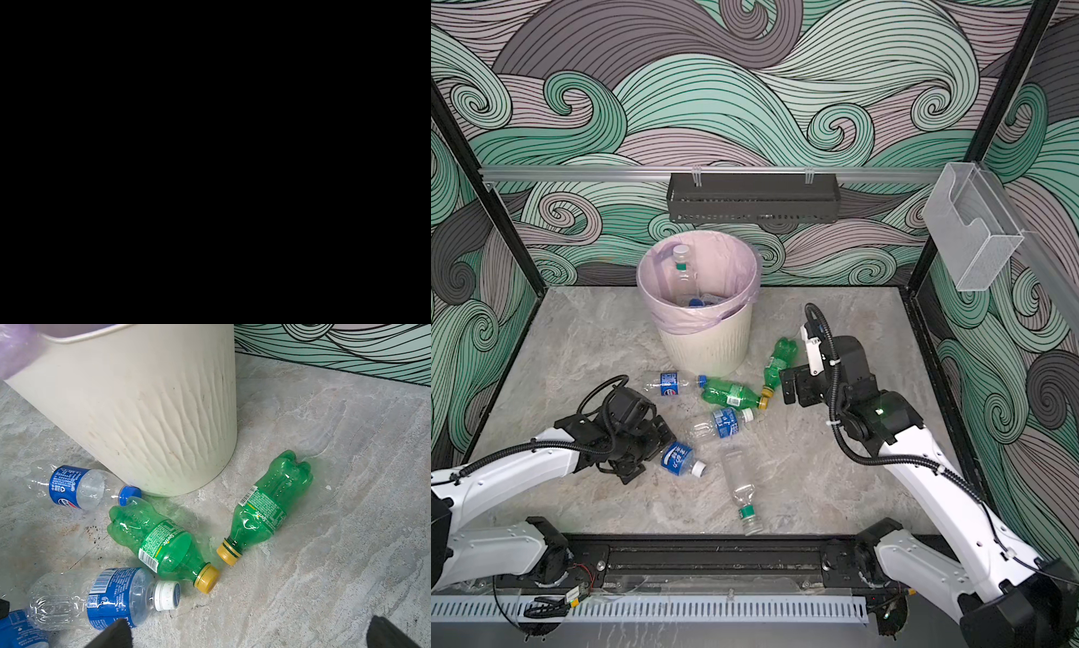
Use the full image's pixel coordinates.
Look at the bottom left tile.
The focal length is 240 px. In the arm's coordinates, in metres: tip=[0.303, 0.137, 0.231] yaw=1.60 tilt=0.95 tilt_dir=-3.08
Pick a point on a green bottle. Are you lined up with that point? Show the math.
Green bottle: pixel (266, 502)
Going straight down, the gripper lands at: (252, 629)
Error right in the image: about 0.019 m
Error up in the image: about 0.131 m
Image right, in the arm's axes = (cos(yaw), sin(yaw)) = (cos(1.60), sin(1.60)) = (-0.029, 1.000)
Image up, in the arm's axes = (-sin(yaw), cos(yaw)) = (-1.000, -0.029)
Move = error right * image right + error up * image up = 0.019 * (-0.029, 1.000) + 0.131 * (-1.000, -0.029) = (-0.132, 0.015) m
New position = tip + move = (0.303, 0.137) + (-0.132, 0.015) = (0.171, 0.152) m
Length of the move = sqrt((-0.132)^2 + 0.015^2) = 0.133 m
Lined up (within 0.02 m)? 0.133 >= 0.02, so no
